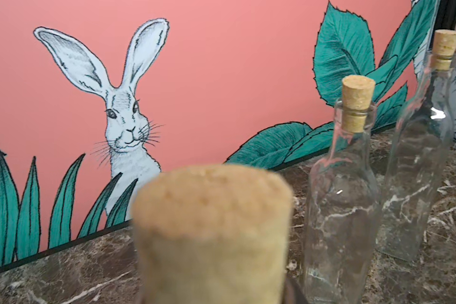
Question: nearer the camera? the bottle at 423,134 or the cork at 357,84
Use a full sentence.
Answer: From the camera's viewpoint, the closer of the bottle at 423,134 and the cork at 357,84 is the cork.

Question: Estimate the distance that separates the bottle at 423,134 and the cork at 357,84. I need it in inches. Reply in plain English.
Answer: Straight-line distance, the bottle at 423,134 to the cork at 357,84: 6.8 inches.

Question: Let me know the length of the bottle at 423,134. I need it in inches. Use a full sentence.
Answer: In real life, the bottle at 423,134 is about 10.7 inches long.

